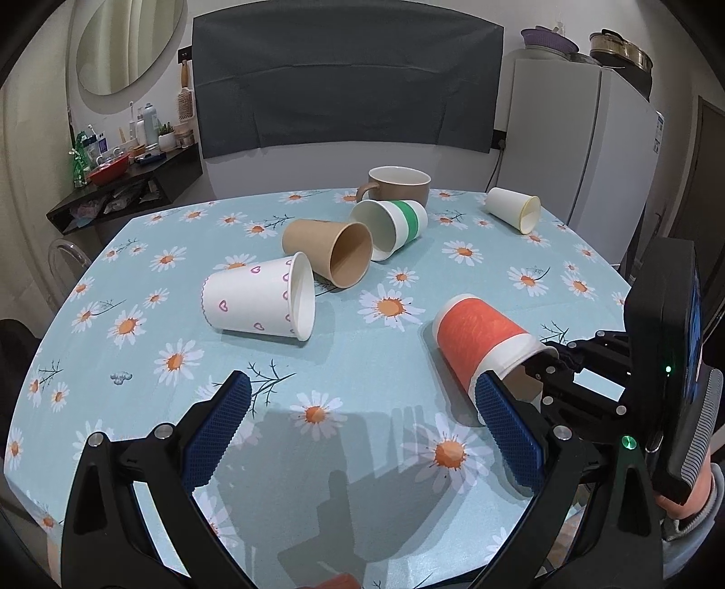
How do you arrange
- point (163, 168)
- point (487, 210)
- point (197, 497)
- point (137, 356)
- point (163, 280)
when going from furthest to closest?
point (163, 168) → point (487, 210) → point (163, 280) → point (137, 356) → point (197, 497)

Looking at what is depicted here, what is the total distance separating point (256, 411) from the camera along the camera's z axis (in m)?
0.189

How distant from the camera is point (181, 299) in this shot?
0.277m

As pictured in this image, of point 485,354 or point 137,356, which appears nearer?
point 485,354

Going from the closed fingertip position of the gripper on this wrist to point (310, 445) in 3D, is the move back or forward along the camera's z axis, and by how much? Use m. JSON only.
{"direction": "forward", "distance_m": 0.043}

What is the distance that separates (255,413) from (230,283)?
0.107 m

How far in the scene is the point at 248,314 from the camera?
0.210 metres

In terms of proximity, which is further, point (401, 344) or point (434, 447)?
point (401, 344)

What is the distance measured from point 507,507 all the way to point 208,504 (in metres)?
0.205

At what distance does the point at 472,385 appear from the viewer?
0.167 metres

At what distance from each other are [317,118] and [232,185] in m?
0.421

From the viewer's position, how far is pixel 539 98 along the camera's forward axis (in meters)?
0.677

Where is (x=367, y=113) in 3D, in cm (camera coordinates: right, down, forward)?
(2.2, -65.3, 85.1)

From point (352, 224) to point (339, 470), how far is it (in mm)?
218

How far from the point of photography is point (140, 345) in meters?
0.221

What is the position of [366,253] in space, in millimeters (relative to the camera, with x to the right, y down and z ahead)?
(5, -47, 315)

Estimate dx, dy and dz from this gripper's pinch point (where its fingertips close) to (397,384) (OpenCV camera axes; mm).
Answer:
(29, 37, 85)

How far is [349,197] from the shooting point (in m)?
0.499

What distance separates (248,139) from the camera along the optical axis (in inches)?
33.55

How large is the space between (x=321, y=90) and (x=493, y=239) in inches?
31.54

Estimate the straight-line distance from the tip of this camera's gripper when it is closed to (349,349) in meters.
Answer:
0.110

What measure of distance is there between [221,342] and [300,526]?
17.4 cm

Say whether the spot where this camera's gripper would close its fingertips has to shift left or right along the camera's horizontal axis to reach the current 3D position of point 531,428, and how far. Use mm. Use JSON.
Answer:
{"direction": "right", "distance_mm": 52}

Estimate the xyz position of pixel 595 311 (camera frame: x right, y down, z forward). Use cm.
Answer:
(32.5, 2.2, 28.7)

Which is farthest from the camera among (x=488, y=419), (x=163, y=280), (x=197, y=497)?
(x=163, y=280)

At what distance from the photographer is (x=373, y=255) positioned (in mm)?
338

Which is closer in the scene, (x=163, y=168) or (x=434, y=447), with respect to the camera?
(x=434, y=447)
